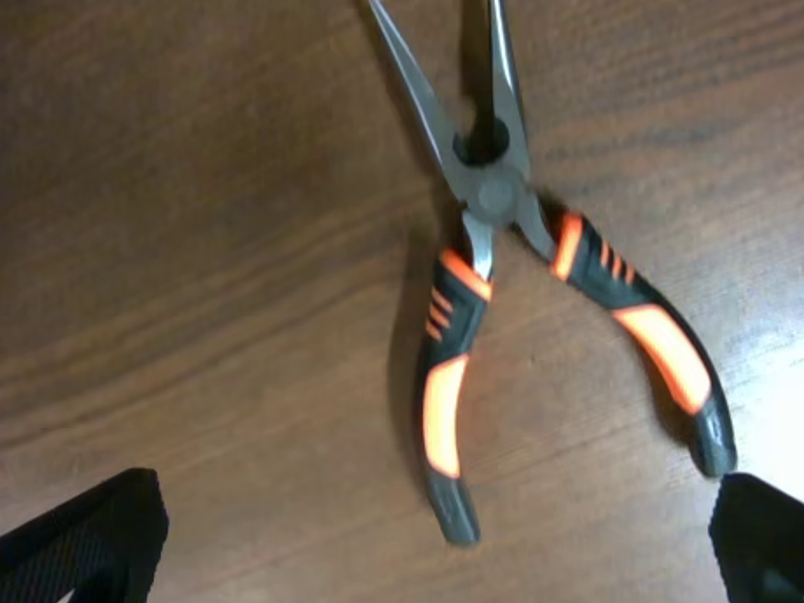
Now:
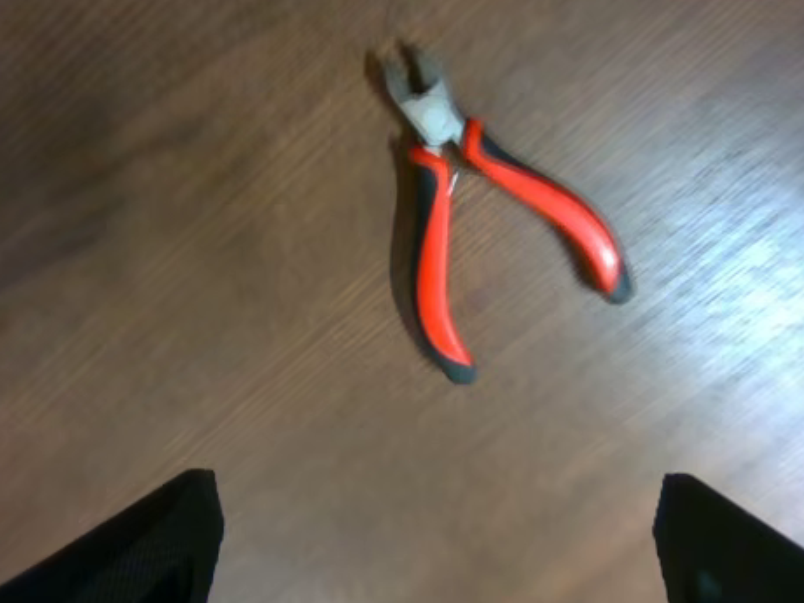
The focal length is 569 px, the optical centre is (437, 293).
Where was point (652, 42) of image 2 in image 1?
out of view
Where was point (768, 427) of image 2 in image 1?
out of view
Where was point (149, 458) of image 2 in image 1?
[477, 467]
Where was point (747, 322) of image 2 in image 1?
out of view
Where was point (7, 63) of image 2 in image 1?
[556, 10]
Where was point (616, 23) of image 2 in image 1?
out of view
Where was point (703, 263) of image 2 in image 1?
out of view
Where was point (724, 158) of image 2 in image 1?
out of view
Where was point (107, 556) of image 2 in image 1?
on the gripper
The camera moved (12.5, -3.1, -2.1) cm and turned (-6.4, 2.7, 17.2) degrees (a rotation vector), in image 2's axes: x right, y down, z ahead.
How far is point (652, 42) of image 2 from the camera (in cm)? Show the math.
Same point in image 1: out of view, so can't triangulate
Depth by eye: about 18.0 cm
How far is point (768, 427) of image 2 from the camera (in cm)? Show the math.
Same point in image 1: out of view, so can't triangulate
Depth by eye: about 23.4 cm
